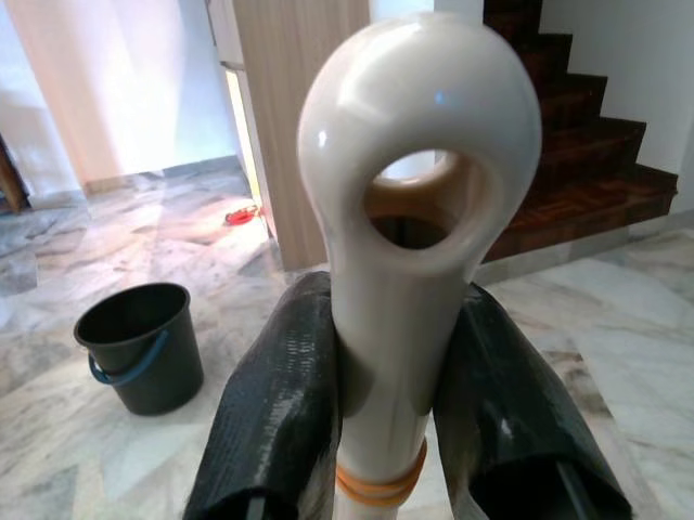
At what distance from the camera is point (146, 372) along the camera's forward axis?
103.3 centimetres

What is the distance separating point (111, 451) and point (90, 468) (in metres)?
0.051

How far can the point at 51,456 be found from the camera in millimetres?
1052

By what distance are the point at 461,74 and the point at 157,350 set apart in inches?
42.07

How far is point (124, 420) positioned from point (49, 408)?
248 mm

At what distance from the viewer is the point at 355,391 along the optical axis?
76 millimetres

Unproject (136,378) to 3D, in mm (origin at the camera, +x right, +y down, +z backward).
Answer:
(-500, 282, -1034)

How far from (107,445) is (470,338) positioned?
1.235 m

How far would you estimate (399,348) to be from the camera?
2.70 inches

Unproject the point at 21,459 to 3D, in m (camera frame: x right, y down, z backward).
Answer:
(-0.782, 0.481, -1.056)

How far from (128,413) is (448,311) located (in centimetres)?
129.3

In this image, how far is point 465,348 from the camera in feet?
0.233

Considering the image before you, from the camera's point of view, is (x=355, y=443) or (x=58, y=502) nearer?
(x=355, y=443)

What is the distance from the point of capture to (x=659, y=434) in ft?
3.078

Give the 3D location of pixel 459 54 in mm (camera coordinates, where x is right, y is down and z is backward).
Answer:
(17, -31, -67)

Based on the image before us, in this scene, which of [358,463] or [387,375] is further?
[358,463]

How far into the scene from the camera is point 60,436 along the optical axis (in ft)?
3.626

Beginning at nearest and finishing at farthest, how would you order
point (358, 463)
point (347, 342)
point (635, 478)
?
point (347, 342) → point (358, 463) → point (635, 478)

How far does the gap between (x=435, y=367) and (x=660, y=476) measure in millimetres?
1083

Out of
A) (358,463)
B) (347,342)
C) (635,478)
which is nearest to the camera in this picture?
(347,342)

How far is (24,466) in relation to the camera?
1.035 m

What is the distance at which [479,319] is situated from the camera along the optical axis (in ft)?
0.244

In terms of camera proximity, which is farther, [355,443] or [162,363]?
[162,363]
